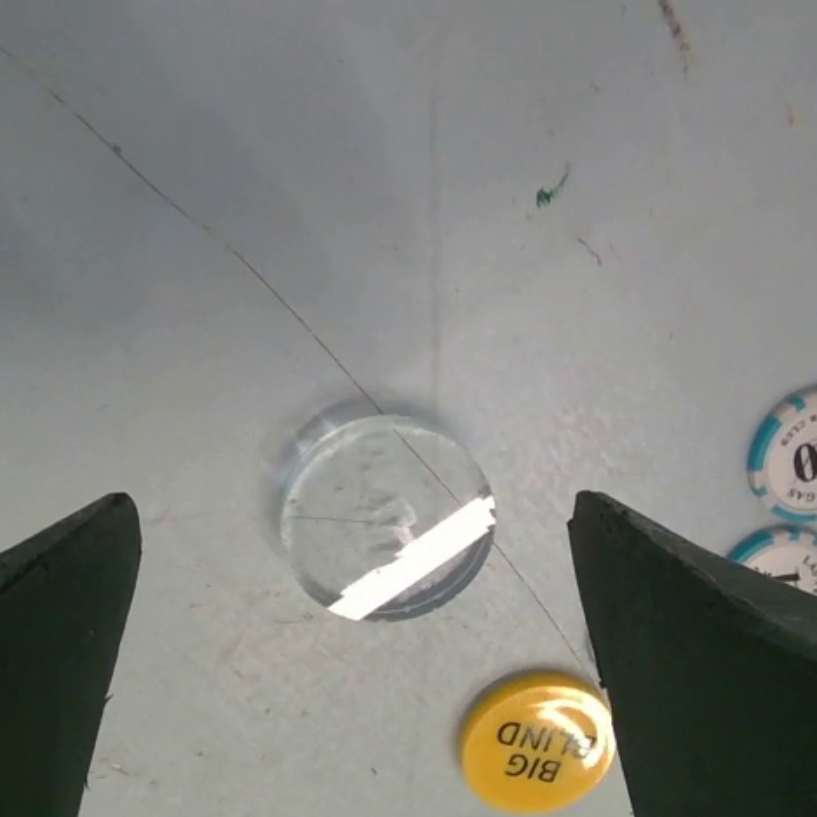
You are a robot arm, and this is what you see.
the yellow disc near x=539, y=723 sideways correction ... 5.6 cm right
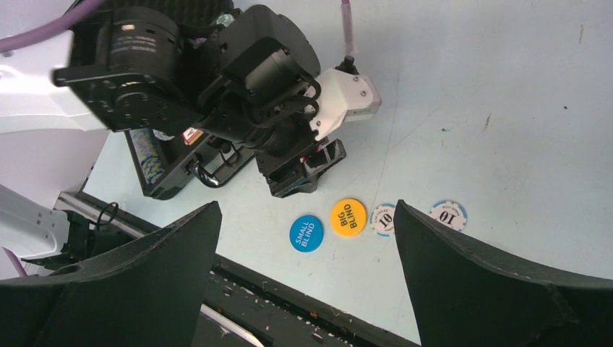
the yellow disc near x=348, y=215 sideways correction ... 5.3 cm right
